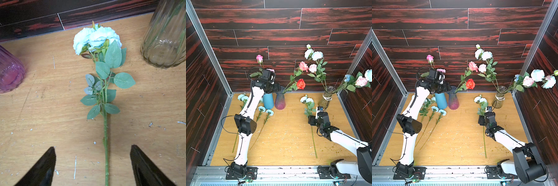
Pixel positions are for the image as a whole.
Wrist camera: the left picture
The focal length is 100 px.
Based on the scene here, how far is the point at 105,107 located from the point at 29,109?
18.5cm

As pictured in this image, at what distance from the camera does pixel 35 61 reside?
1.065 feet

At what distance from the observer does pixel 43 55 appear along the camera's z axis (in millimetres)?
333

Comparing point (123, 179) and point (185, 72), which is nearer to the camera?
point (123, 179)

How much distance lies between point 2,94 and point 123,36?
1.244 feet

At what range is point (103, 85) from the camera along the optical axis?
0.771 feet

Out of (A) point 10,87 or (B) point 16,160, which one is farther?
(A) point 10,87

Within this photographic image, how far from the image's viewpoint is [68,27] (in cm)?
39.5

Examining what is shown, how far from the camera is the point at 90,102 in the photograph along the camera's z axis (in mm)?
225

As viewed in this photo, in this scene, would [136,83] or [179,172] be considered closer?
[179,172]

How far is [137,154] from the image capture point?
0.08 m

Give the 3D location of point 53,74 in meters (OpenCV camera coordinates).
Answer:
(-0.111, -0.049, 0.288)

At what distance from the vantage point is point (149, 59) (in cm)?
24.4

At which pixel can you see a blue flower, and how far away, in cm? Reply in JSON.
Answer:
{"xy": [97, 38], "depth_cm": 22.8}

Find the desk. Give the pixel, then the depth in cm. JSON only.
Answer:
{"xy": [165, 112], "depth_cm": 20.0}

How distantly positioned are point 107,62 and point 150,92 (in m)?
0.11

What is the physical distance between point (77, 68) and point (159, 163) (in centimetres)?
25.0

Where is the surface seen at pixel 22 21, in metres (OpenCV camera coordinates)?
(-0.259, -0.247, 0.376)

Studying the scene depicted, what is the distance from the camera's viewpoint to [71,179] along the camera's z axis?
175 mm
